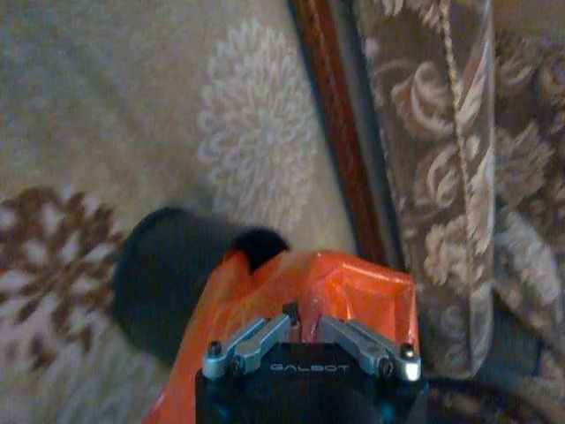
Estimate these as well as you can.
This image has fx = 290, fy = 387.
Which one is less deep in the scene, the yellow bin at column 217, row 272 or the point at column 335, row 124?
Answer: I'd need a view that shows the yellow bin, and this one doesn't.
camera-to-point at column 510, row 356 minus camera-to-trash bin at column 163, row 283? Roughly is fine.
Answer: 0.66 m
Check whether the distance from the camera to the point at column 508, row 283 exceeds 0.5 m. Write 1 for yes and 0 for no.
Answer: 1
